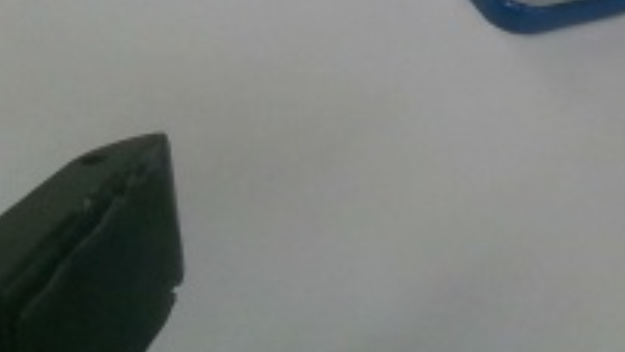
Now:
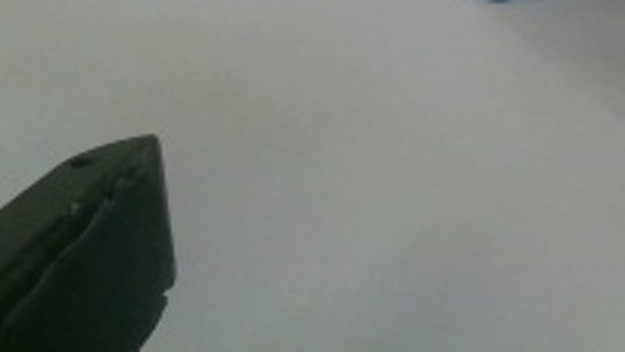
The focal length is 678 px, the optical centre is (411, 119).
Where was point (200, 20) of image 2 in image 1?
[206, 52]
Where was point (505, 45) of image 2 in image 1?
[531, 83]
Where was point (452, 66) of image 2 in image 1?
[472, 108]
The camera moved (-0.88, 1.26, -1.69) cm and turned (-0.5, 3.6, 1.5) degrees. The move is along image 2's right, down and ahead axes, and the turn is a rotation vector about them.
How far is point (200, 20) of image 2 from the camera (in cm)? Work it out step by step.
Same point in image 1: (206, 52)
Lens distortion: small
Without the rotation = (206, 52) rotated by (0.5, -3.6, -1.5) degrees = (157, 51)
Disparity in x = 157 - 200 = -43 px
Pixels from centre = 157 - 411 = -254 px
Depth = (focal length * move right - pixels from centre * move ahead) / disparity = (678 * (-0.88) - (-254) * (-1.69)) / (-43) = (-596.64 - 429.26) / (-43) = -1025.9 / (-43) = 23.9 cm
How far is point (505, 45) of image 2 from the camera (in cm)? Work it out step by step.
Same point in image 1: (531, 83)
Lens distortion: small
Without the rotation = (531, 83) rotated by (0.5, -3.6, -1.5) degrees = (486, 75)
Disparity in y = 75 - 45 = 30 px
Pixels from centre = 75 - 119 = -44 px
Depth = (focal length * move down - pixels from centre * move ahead) / disparity = (678 * 1.26 - (-44) * (-1.69)) / 30 = (854.28 - 74.36) / 30 = 779.92 / 30 = 26.0 cm
